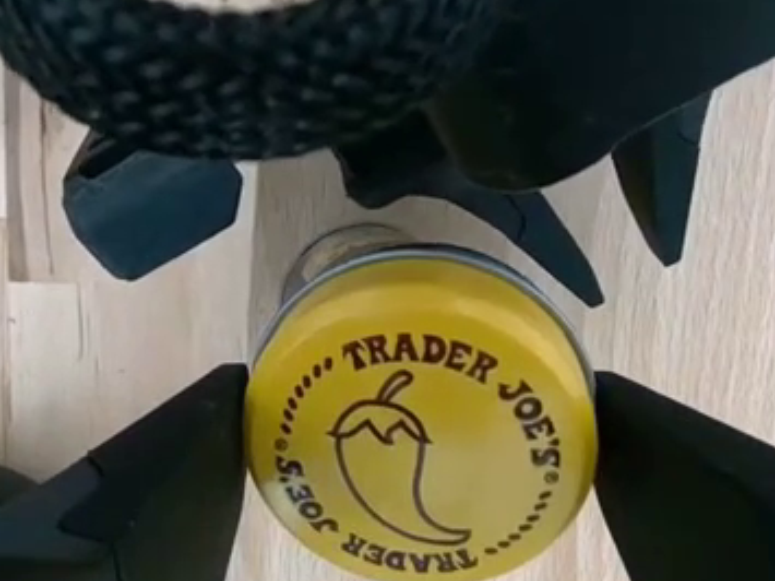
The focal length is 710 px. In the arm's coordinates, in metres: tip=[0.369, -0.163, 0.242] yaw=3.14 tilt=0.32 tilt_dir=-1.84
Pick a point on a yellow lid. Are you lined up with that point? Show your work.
Yellow lid: pixel (424, 427)
Spot straight below the gripper: (422, 397)
Error right in the picture ≈ -0.003 m
Error up in the picture ≈ 0.000 m
Picture right, in the arm's axes = (cos(yaw), sin(yaw)) = (cos(3.14), sin(3.14)) = (-1.000, 0.002)
Picture up, in the arm's axes = (-sin(yaw), cos(yaw)) = (-0.002, -1.000)
Move = error right · picture right + error up · picture up = -0.003 · (-1.000, 0.002) + 0.000 · (-0.002, -1.000) = (0.003, 0.000) m
Target = tip + move = (0.369, -0.163) + (0.003, 0.000) = (0.372, -0.163) m
Distance to move = √(0.003² + 0.000²) = 0.003 m
Lined up (within 0.02 m)? 0.003 < 0.02, so yes
